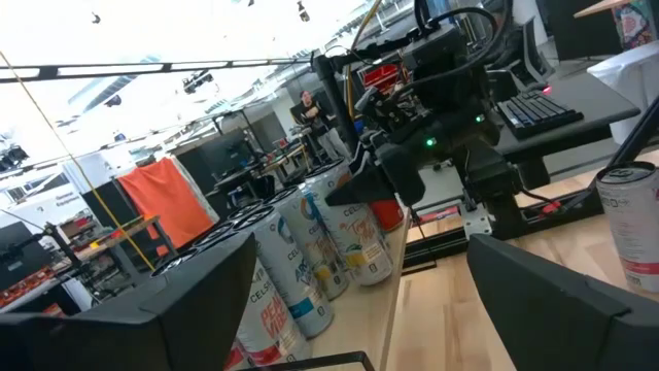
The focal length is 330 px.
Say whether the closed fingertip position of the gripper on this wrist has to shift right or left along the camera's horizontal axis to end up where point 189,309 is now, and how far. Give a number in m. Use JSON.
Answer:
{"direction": "left", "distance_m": 0.039}

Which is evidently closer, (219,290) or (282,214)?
(219,290)

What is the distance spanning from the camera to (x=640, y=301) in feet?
0.206

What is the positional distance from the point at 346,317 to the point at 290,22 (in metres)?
5.215

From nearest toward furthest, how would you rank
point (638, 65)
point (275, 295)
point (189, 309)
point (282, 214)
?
point (189, 309) < point (275, 295) < point (282, 214) < point (638, 65)

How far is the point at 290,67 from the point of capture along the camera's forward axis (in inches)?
202.04

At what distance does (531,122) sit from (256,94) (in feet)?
15.523

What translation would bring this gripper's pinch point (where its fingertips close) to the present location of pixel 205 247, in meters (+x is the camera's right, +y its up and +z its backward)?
(-0.145, -0.044, -0.243)

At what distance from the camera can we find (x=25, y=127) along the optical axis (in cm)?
397.3

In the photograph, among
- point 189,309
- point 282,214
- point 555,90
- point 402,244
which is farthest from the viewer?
point 555,90

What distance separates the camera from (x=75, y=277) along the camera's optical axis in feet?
9.622

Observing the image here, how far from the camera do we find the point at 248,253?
9.9cm

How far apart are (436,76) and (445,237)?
45.9 cm

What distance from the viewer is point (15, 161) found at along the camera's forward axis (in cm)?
395.2

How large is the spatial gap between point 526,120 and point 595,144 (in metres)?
0.478

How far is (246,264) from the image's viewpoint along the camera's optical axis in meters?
0.098

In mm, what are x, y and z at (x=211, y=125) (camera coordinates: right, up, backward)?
(-1835, 961, -5055)

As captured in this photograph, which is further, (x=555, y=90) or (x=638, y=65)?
(x=638, y=65)

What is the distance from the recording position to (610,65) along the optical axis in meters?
2.277

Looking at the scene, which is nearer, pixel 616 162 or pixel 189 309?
pixel 189 309

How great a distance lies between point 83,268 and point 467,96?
3446 millimetres

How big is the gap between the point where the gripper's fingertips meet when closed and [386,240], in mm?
432

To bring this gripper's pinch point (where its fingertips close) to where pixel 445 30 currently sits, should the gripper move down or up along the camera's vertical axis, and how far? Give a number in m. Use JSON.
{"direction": "up", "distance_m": 0.185}

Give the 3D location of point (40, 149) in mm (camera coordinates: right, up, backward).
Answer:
(-3611, 477, -4082)

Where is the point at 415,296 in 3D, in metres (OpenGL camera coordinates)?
(0.154, -0.199, -0.616)

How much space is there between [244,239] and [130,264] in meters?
4.526

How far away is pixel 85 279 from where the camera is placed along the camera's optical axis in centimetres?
299.0
